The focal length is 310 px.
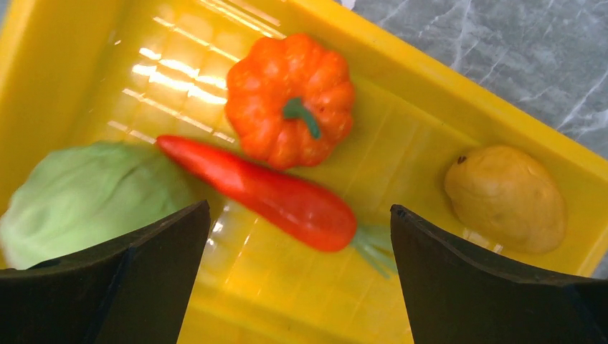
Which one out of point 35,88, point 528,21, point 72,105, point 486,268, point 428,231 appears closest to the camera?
point 486,268

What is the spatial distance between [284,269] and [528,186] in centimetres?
18.1

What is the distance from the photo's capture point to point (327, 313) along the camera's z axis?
26.0cm

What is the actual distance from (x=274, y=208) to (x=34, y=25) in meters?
0.160

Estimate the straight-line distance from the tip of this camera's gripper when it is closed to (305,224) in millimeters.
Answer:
60

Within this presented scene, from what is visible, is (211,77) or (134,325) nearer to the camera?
(134,325)

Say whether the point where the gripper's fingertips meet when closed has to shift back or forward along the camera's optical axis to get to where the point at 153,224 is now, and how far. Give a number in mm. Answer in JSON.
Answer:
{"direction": "back", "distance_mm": 38}

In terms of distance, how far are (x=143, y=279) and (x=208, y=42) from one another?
0.578 feet

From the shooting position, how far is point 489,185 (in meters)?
0.197

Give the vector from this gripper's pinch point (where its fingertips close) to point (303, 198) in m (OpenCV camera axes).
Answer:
(0.002, 0.000, 0.058)

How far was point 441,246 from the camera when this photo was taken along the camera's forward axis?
0.301 feet

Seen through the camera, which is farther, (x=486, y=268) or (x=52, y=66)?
(x=52, y=66)

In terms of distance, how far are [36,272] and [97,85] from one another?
0.190m

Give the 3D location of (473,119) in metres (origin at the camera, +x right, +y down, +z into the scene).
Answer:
(0.106, -0.033, 0.199)

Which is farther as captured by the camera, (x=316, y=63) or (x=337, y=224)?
(x=337, y=224)

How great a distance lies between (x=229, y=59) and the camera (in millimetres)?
220

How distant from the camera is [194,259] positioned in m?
0.131

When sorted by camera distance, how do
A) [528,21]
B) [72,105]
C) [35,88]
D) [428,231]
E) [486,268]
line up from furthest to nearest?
[528,21]
[72,105]
[35,88]
[428,231]
[486,268]

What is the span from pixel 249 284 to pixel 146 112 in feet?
0.501

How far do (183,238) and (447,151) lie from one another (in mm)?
204

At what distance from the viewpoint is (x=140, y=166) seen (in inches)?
6.56

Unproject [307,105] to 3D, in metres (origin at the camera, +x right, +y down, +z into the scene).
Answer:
(-0.001, -0.037, 0.176)

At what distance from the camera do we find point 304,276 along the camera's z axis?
25.2cm

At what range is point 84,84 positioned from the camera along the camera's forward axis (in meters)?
0.201

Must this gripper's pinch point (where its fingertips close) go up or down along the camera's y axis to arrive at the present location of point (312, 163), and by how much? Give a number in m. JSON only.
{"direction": "up", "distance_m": 0.023}

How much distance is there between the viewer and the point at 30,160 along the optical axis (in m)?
0.187

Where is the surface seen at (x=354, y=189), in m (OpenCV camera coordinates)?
(0.035, 0.015, 0.243)
